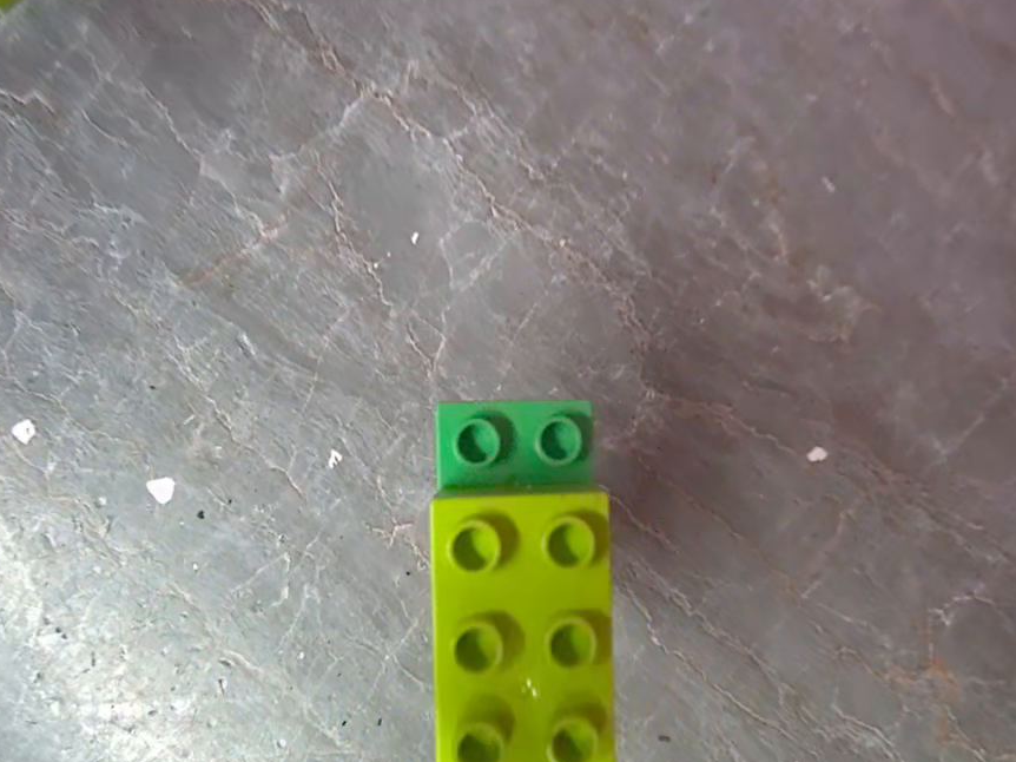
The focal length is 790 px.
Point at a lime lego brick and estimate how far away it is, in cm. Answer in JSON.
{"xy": [519, 547], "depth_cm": 13.8}
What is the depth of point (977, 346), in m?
0.318
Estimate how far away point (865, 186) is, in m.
0.312
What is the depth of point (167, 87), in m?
0.279
